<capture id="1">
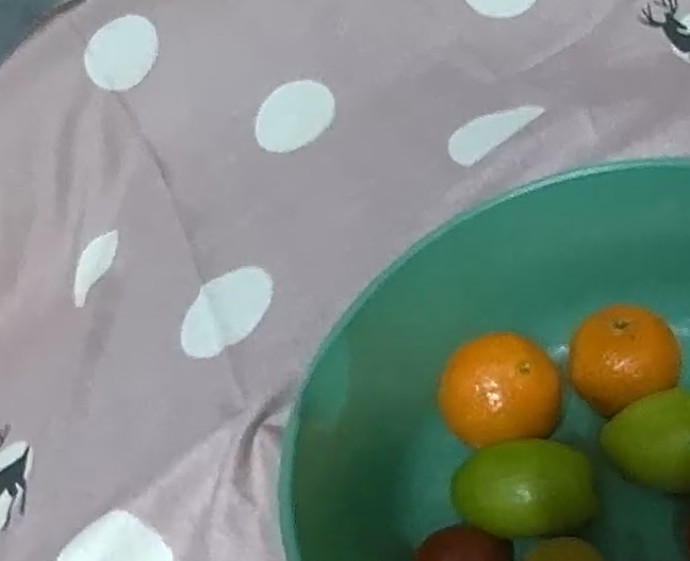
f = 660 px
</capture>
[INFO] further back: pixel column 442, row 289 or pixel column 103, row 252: pixel column 103, row 252
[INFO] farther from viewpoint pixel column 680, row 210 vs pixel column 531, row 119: pixel column 531, row 119
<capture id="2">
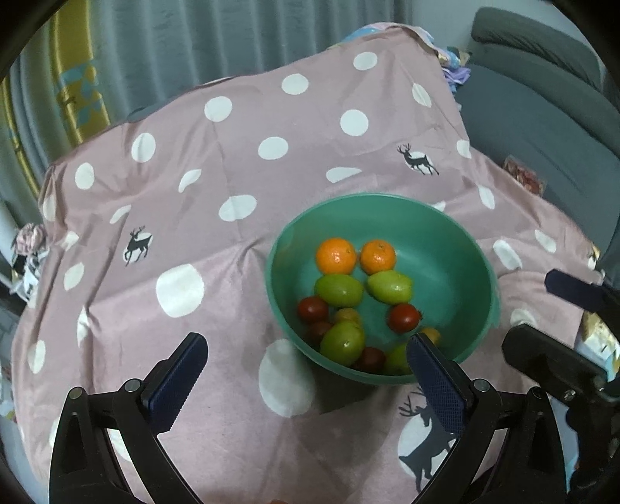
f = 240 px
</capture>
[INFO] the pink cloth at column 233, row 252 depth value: 0.281 m
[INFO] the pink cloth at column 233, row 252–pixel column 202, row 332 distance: 0.103 m
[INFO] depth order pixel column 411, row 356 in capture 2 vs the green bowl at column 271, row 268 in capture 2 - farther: the green bowl at column 271, row 268 in capture 2
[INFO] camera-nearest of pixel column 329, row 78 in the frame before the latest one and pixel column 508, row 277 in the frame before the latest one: pixel column 508, row 277 in the frame before the latest one
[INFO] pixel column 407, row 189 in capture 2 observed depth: 0.388 m
